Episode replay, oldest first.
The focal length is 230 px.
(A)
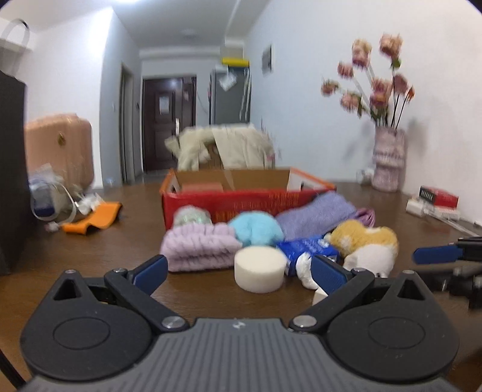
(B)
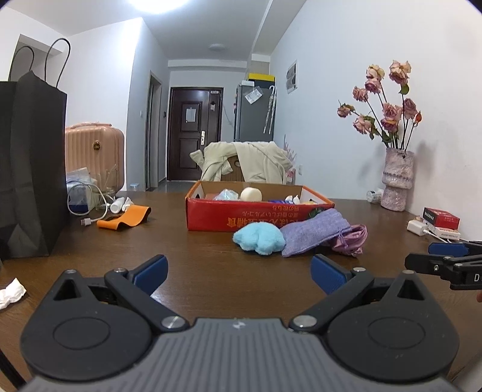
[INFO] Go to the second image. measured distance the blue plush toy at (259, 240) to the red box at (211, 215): 0.127 m
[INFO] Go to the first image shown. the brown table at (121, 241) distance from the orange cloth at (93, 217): 0.125 m
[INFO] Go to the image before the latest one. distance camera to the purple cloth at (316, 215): 0.342 m
